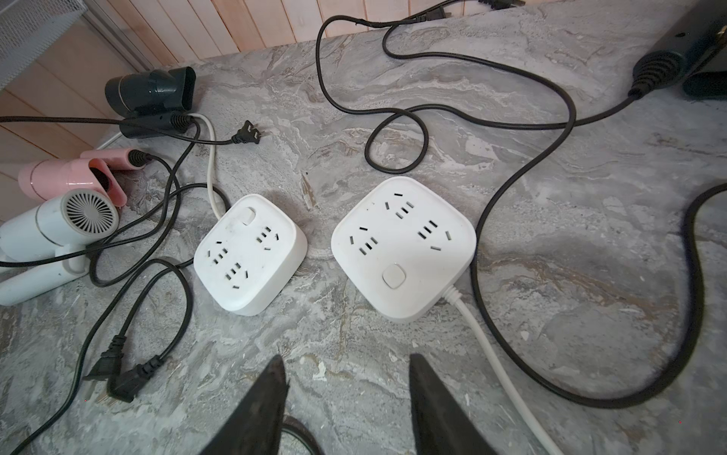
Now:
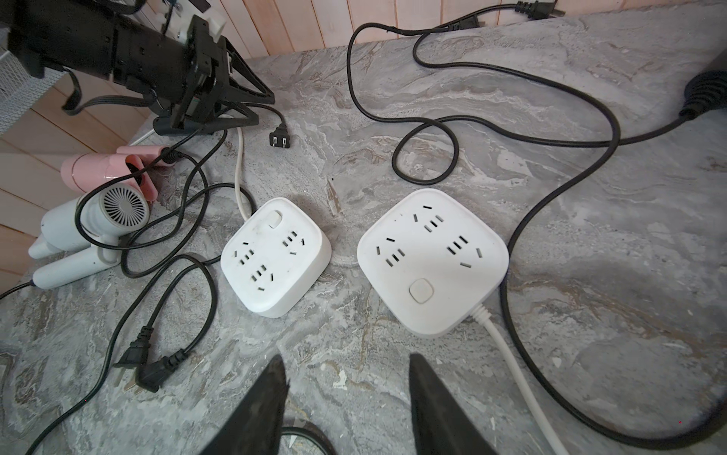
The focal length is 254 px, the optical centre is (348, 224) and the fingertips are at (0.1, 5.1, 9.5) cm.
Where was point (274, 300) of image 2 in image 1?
[250, 297]
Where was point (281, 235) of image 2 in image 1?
[255, 231]
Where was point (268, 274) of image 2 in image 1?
[242, 272]
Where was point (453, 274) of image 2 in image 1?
[424, 258]
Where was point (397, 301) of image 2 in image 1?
[372, 288]
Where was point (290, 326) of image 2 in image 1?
[268, 323]
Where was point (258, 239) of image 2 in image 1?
[231, 237]
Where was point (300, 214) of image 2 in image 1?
[274, 209]
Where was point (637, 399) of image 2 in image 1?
[597, 363]
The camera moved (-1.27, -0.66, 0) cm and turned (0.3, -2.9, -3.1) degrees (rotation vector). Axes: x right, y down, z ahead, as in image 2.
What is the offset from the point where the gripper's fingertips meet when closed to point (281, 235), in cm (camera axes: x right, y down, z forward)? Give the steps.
Same point in image 1: (255, 231)
Lens distortion: small
Without the rotation = (255, 231) rotated by (-0.3, 2.9, 3.1) degrees = (269, 228)
Shift in x = 269 - 281 = -12 px
Pixels from centre = 269 - 348 = -79 px
Depth = (focal length · move right - pixels from centre · move ahead) / shift = (254 · (-1.27) - (-79) · 0) / (-12) = (-322.58 - 0) / (-12) = -322.58 / (-12) = 26.9 cm
Right of the camera = (x - centre x) · depth / focal length = (281 - 348) · 26.9 / 254 = -7.1 cm
Down from the camera = (y - centre y) · depth / focal length = (235 - 224) · 26.9 / 254 = 1.2 cm
Offset = (right, down, depth) - fingertips = (-7.1, 1.2, 26.9) - (0.1, 5.1, 9.5) = (-7.2, -3.9, 17.4) cm
Between the fingers? no
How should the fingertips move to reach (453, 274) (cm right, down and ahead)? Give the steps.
Same point in image 1: (424, 258)
Lens distortion: small
Without the rotation = (424, 258) rotated by (-0.3, 2.9, 3.1) degrees = (436, 264)
Shift in x = 436 - 453 = -17 px
Pixels from centre = 436 - 348 = 88 px
Depth = (focal length · move right - pixels from centre · move ahead) / shift = (254 · (-1.27) - 88 · 0) / (-17) = (-322.58 - 0) / (-17) = -322.58 / (-17) = 19.0 cm
Right of the camera ≈ 7.8 cm
Down from the camera ≈ 3.5 cm
Offset = (right, down, depth) - fingertips = (7.8, 3.5, 19.0) - (0.1, 5.1, 9.5) = (7.7, -1.6, 9.5) cm
Between the fingers? no
